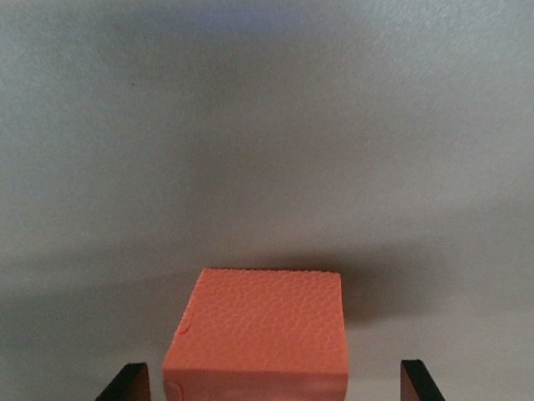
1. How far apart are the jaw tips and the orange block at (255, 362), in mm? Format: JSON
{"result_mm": 27}
